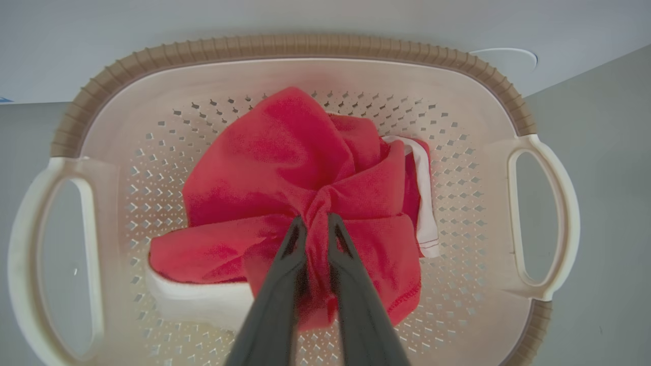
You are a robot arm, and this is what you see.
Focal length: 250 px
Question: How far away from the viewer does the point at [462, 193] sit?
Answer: I'd say 18.3 centimetres.

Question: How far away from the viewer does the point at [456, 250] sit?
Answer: I'd say 18.6 centimetres.

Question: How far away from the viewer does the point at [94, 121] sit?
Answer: I'd say 12.0 centimetres.

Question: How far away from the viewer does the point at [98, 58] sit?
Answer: I'd say 14.4 centimetres.

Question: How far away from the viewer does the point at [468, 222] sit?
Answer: I'd say 18.1 centimetres.

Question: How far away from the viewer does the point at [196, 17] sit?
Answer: I'd say 14.6 centimetres.

